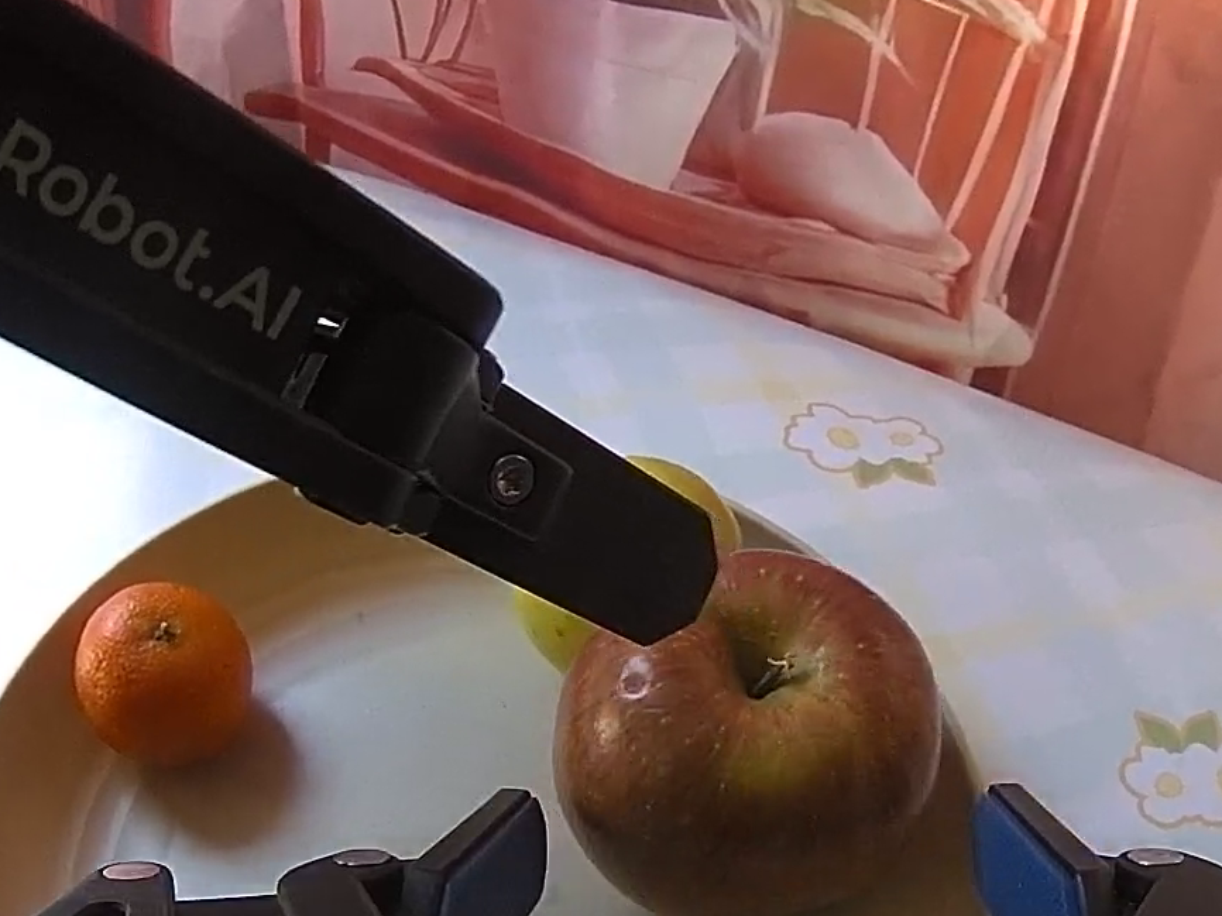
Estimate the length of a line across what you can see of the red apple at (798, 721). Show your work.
Actual size ≈ 6.3 cm
Opposite edges: (580, 845), (924, 651)
Size in pixels = √((924 − 580)² + (845 − 651)²) = 395 px
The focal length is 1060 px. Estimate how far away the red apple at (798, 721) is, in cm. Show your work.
Depth = focal length × actual size ÷ size in pixels = 1060 × 6.3 ÷ 395 = 16.9 cm
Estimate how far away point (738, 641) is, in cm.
16.6
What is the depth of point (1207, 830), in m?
0.22
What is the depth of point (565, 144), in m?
0.46
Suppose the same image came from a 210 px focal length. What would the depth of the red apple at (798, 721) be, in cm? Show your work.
Depth = focal length × actual size ÷ size in pixels = 210 × 6.3 ÷ 395 = 3.3 cm
